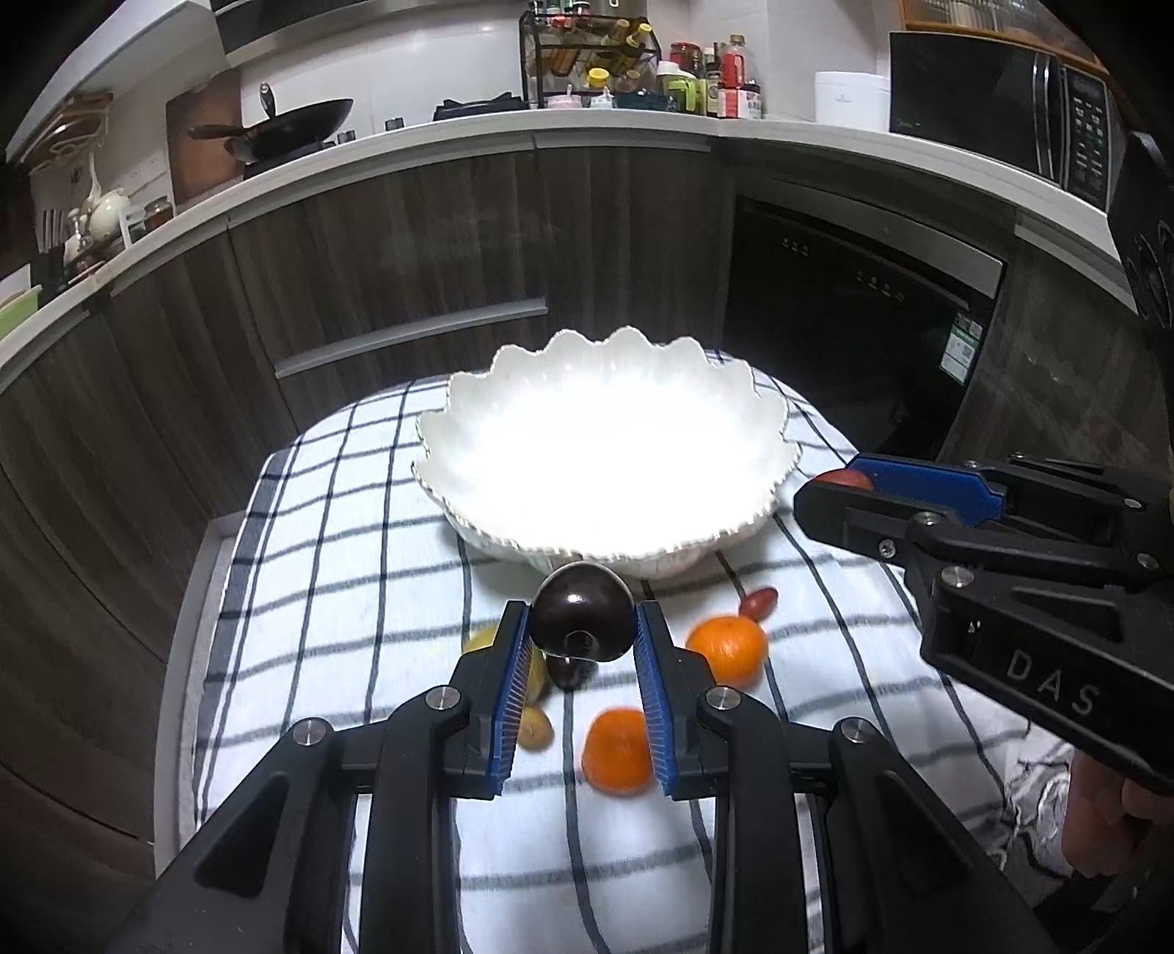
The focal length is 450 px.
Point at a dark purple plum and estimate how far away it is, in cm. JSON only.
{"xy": [582, 613], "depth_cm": 10.7}
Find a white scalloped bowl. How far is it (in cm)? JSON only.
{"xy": [470, 419], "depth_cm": 37.3}
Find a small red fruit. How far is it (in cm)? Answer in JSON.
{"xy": [758, 602], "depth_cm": 26.0}
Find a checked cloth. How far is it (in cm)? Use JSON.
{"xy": [353, 558], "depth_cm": 31.1}
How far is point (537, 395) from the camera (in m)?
0.41
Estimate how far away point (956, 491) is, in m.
0.10
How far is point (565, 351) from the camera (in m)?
0.42
